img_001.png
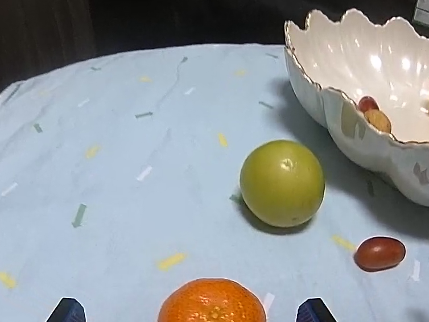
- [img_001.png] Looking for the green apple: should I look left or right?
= right
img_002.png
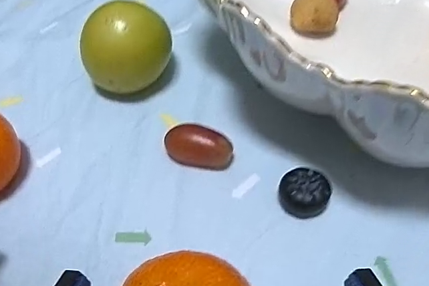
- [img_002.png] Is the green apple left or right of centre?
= left
